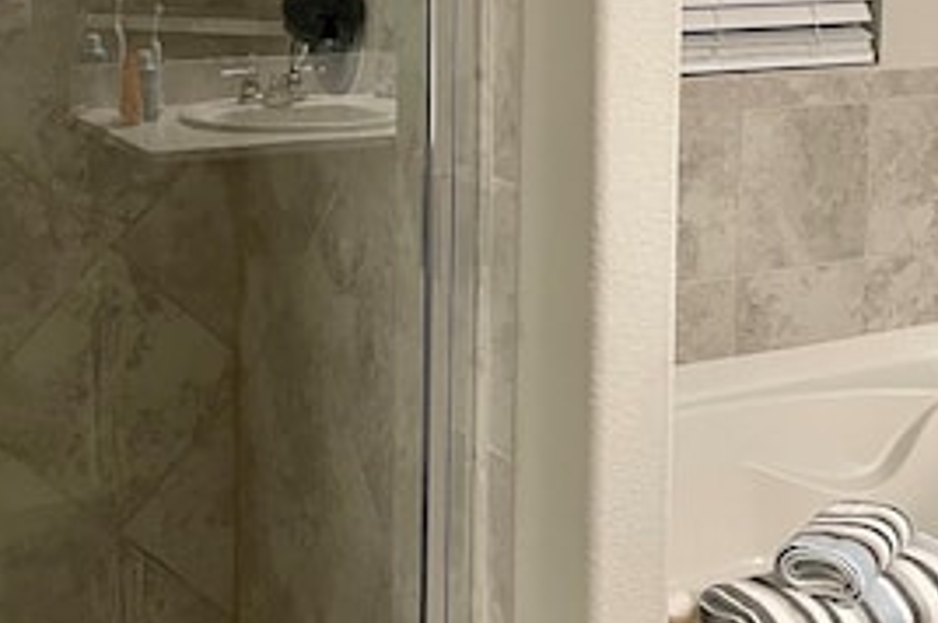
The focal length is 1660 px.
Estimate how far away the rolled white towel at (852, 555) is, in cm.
224.8
